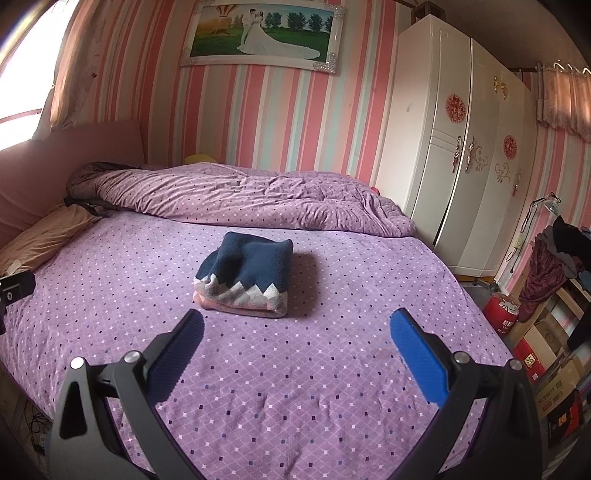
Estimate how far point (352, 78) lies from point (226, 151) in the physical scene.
~1237mm
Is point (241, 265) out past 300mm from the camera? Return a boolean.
True
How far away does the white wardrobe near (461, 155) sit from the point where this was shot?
~1216mm
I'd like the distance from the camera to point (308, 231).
~1094mm
